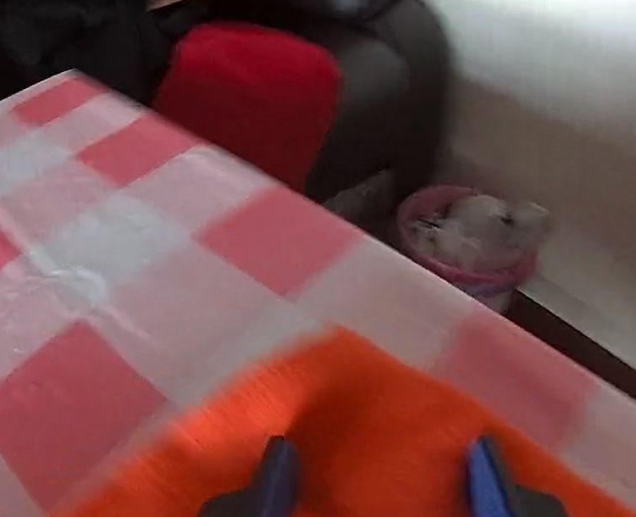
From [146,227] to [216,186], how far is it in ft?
0.134

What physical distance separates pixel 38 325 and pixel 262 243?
0.320ft

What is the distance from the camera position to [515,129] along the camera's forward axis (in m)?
0.833

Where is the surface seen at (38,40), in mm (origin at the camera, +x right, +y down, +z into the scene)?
(-307, -243, 475)

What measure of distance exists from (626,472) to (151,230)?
0.691 ft

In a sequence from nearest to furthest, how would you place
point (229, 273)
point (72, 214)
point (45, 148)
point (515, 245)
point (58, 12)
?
1. point (229, 273)
2. point (72, 214)
3. point (45, 148)
4. point (58, 12)
5. point (515, 245)

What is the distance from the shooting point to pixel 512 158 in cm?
86.3

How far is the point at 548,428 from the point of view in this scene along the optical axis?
157mm

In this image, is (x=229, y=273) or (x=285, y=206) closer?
(x=229, y=273)

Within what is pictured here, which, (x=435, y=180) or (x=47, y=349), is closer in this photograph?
(x=47, y=349)

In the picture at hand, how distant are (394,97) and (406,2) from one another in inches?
7.00

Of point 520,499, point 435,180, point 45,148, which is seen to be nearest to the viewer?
point 520,499

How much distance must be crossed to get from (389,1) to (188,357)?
72.7cm

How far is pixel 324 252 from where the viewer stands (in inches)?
8.41

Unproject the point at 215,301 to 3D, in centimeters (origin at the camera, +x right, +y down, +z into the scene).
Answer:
(-3.8, 1.5, 19.3)

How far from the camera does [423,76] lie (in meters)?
0.784

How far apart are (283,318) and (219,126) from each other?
356 mm

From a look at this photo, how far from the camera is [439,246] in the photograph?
0.788 m

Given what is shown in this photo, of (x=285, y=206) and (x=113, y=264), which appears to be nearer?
(x=113, y=264)

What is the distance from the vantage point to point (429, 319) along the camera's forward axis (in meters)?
0.190

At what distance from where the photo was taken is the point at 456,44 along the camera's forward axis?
83.0cm

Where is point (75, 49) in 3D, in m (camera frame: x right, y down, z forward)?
(-0.258, -0.224, 0.478)

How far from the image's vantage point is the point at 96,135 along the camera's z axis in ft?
0.928
